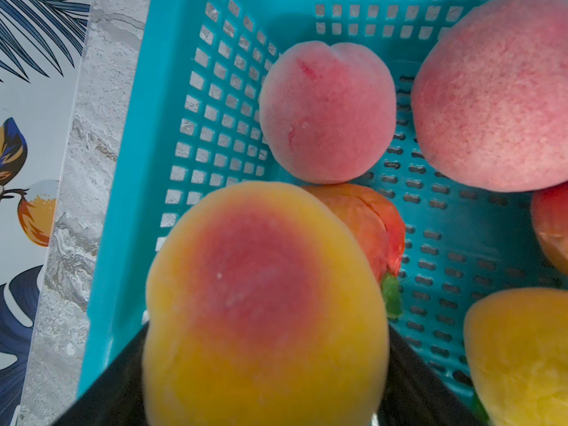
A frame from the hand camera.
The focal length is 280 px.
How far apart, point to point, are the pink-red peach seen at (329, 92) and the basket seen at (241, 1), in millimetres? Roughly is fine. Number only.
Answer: 70
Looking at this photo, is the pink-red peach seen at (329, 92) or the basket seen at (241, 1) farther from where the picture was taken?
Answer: basket
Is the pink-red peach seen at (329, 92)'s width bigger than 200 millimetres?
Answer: No
